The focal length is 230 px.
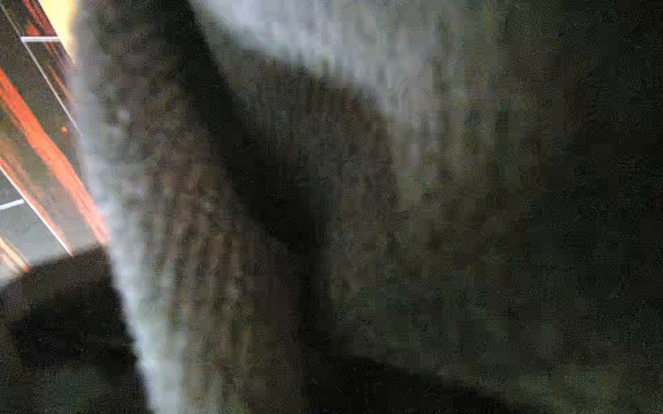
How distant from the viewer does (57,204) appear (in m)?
0.425

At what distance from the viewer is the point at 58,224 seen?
0.431 m

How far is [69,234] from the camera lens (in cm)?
44.2

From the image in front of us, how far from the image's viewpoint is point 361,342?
0.068m

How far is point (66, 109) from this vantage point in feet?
1.333

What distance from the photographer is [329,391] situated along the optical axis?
0.064m
